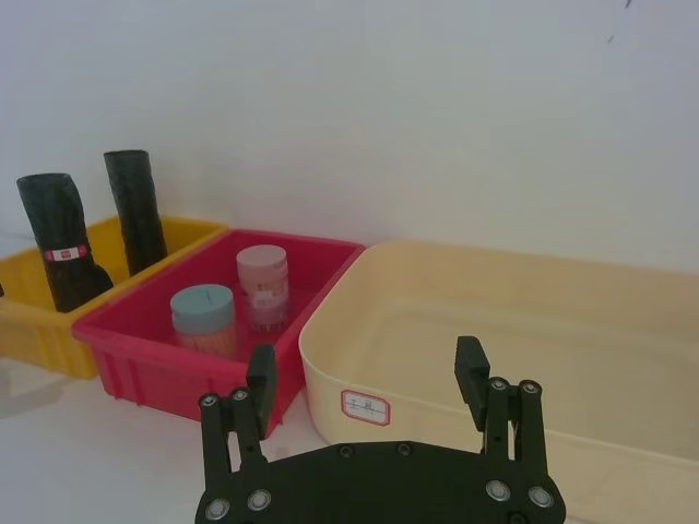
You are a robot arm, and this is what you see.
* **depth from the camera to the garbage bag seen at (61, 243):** 393 millimeters.
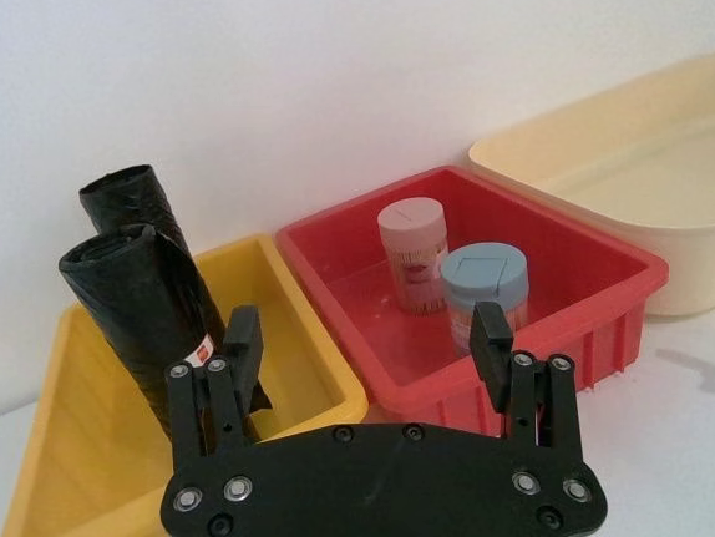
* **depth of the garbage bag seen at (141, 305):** 236 millimeters.
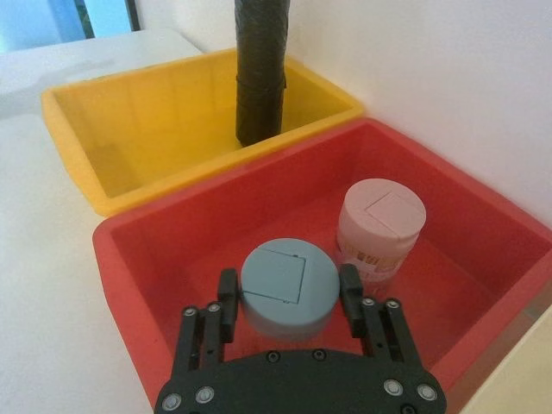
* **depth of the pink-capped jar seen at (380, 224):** 193 millimeters.
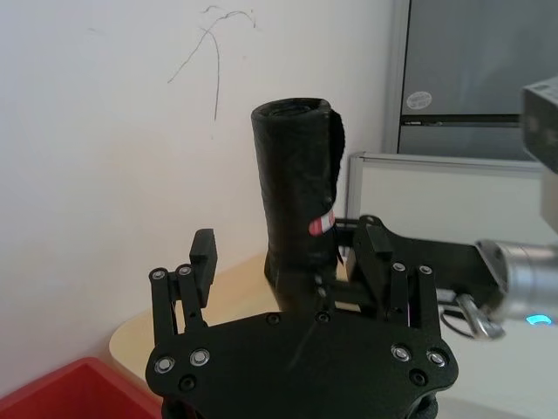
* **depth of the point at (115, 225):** 369 millimeters.
